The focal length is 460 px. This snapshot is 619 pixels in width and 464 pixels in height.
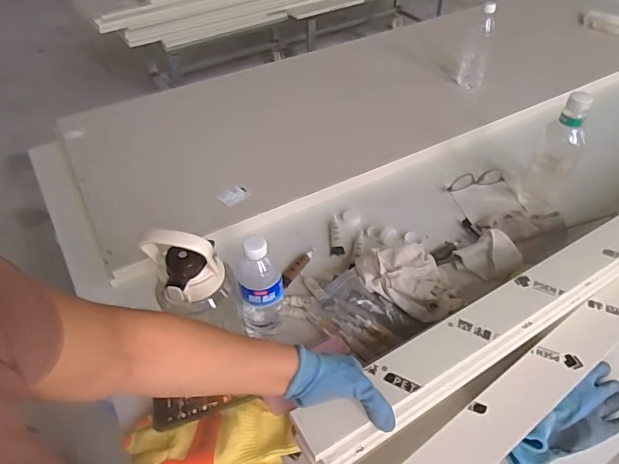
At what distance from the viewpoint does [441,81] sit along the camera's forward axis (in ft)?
4.55

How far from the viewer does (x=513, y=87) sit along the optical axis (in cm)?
157.7

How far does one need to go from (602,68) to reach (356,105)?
0.82m

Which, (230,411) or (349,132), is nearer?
(230,411)

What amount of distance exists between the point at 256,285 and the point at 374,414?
0.23 m

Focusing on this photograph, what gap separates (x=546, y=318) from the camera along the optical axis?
670mm

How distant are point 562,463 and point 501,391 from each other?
12.0 cm

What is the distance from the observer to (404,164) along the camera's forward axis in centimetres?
107.5

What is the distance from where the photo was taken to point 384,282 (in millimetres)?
747

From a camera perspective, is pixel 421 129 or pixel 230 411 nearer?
pixel 230 411

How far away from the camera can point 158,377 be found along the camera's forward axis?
43.1 cm

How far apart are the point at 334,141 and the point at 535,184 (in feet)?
2.47

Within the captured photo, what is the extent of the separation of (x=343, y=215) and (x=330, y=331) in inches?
11.74

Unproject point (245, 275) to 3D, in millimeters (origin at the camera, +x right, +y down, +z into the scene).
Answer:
(-89, 61, 637)

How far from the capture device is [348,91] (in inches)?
57.93

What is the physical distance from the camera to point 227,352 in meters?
0.47

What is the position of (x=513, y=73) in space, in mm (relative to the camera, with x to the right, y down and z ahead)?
(714, -554, 1599)

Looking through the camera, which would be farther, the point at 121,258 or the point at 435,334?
the point at 121,258

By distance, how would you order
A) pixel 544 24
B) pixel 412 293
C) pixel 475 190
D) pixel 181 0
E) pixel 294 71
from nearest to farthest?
1. pixel 412 293
2. pixel 475 190
3. pixel 294 71
4. pixel 544 24
5. pixel 181 0

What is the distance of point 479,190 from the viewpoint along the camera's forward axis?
3.370 ft

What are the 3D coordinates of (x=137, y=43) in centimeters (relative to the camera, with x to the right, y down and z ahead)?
(-90.8, -99.6, 239.7)

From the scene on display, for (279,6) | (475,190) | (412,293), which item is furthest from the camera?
(279,6)

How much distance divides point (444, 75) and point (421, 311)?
2.997ft
